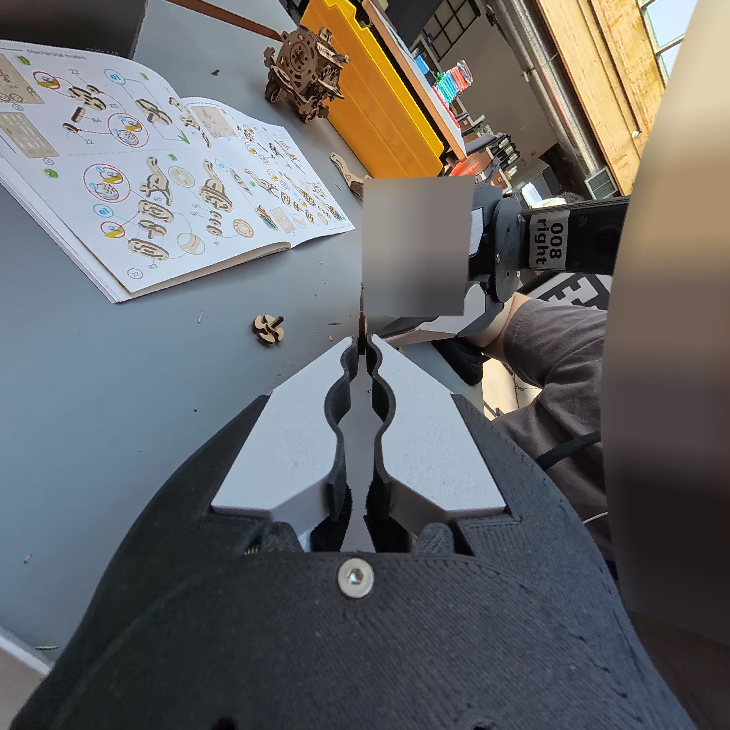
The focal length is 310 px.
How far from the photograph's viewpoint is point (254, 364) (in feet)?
0.635

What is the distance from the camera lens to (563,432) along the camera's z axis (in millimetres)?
325

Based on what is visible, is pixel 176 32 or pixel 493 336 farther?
pixel 493 336

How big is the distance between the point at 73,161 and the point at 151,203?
3.5 centimetres

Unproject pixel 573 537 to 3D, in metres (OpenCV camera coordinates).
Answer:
(0.040, 0.033, 0.059)

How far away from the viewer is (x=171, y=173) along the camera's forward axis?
0.628 feet

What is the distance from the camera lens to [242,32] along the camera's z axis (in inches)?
15.66

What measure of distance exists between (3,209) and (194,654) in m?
0.194

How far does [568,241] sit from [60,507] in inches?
11.78

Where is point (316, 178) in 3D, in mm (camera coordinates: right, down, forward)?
(-59, -226, 371)

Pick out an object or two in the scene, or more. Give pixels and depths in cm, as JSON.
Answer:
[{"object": "built wooden model", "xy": [304, 75], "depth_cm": 35.5}, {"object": "open instruction booklet", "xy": [178, 178], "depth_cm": 19.3}, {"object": "yellow bin", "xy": [379, 102], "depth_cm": 46.1}, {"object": "disc", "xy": [361, 330], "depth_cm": 14.1}]

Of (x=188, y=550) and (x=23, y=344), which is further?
(x=23, y=344)

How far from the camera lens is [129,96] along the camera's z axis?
0.625 feet

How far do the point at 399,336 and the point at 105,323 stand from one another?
0.141 meters

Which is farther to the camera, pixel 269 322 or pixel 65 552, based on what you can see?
pixel 269 322

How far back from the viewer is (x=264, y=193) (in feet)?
0.887

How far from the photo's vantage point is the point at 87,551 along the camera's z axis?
108 mm

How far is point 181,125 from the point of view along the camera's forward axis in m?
0.210
